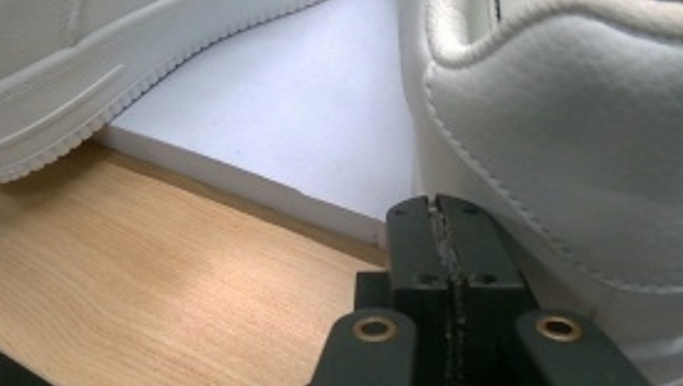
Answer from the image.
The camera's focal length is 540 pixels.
Estimate how far the spot at pixel [518, 40] lies from the spot at pixel [332, 218] in the physical scene. In centimetres, please. Leave out the unit. Answer: 12.5
The spot at pixel [637, 23] is how far from the spot at pixel [233, 204], in centimetres? Leave out the unit. Answer: 17.0
Could you figure out which of the spot at pixel [637, 23] and the spot at pixel [63, 105] is farther away? Answer: spot at pixel [63, 105]
From the camera's viewpoint, is the spot at pixel [441, 345] closer in than the spot at pixel [189, 308]? (yes/no) Answer: Yes
